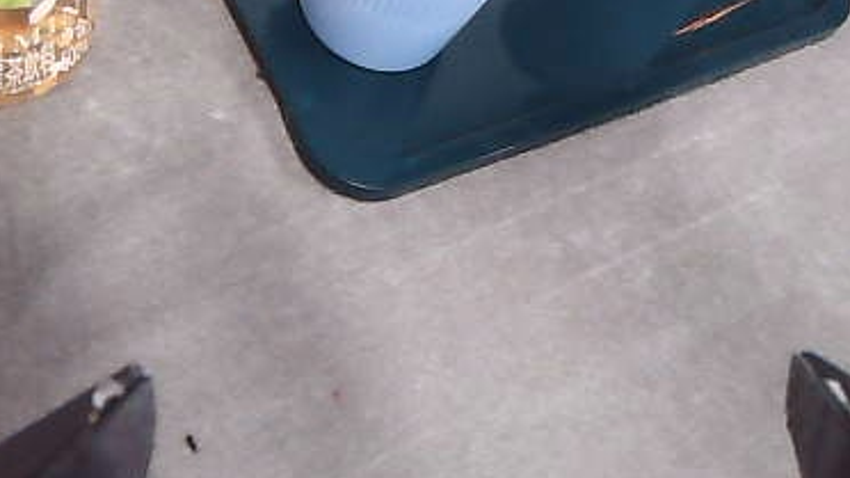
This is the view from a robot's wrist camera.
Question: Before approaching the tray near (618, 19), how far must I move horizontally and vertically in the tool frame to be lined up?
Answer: right 5.6 centimetres, down 2.8 centimetres

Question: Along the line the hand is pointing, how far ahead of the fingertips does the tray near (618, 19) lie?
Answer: about 29.7 centimetres

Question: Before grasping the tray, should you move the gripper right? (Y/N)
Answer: Y

